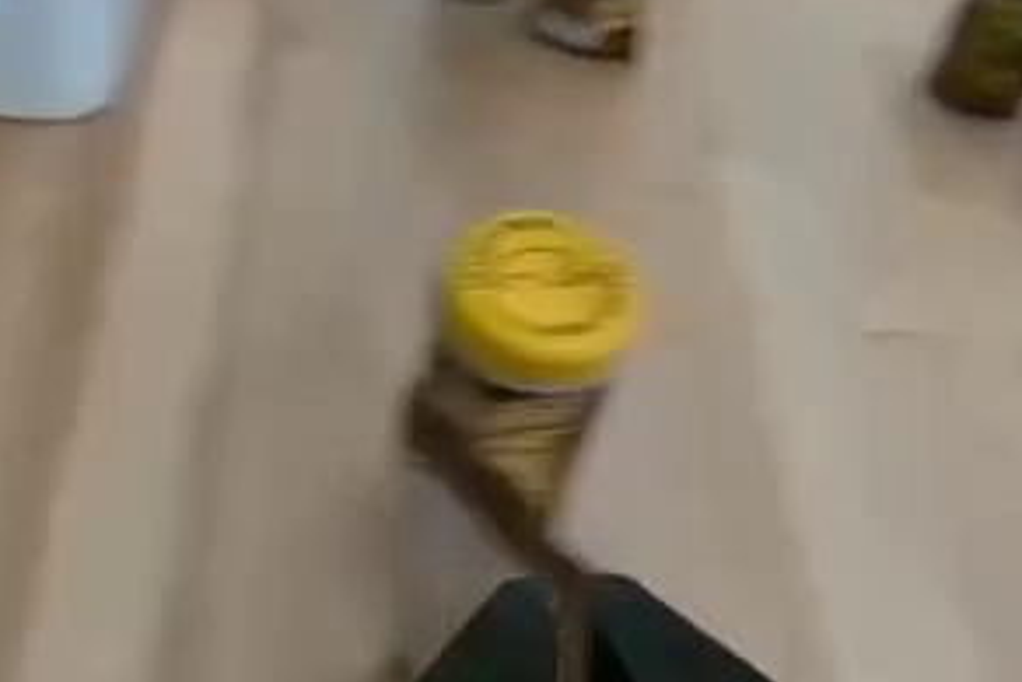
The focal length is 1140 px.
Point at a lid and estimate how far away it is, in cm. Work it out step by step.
Pixel: (537, 292)
Edges: (446, 299), (635, 299)
Span in pixels = 635 - 446 = 189 px
True span: about 4.6 cm
Distance from the camera = focal length * true span / span in pixels = 1140 * 4.6 / 189 = 27.7 cm
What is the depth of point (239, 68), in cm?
48.4
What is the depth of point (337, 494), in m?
0.35
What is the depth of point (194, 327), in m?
0.39
